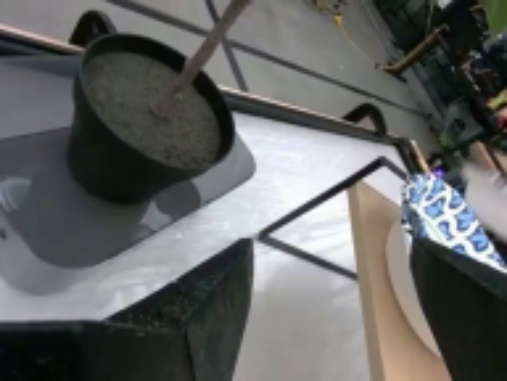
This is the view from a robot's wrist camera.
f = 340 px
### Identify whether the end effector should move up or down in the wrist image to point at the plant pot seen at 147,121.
Move up in the image.

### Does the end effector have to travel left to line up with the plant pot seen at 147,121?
yep

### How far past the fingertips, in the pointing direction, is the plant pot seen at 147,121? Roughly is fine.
Approx. 159 millimeters.

